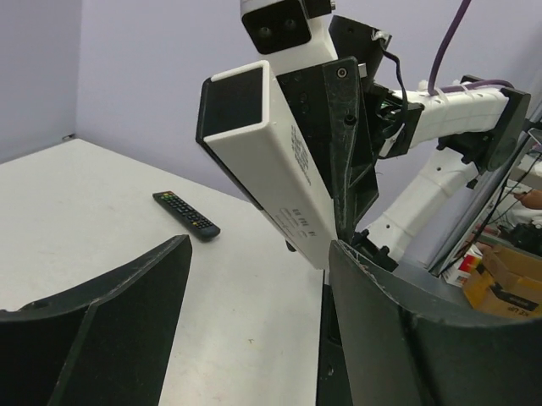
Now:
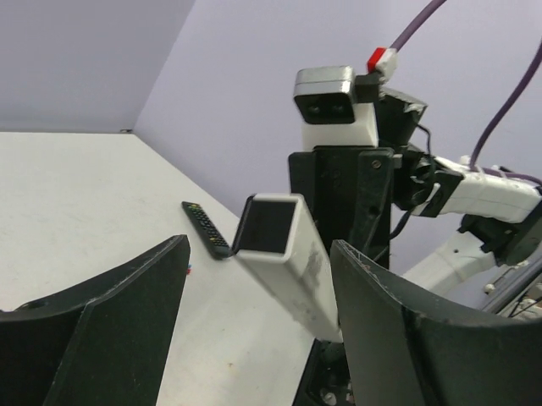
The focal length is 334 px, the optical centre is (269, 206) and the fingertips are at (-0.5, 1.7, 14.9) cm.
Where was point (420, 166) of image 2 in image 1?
[383, 107]
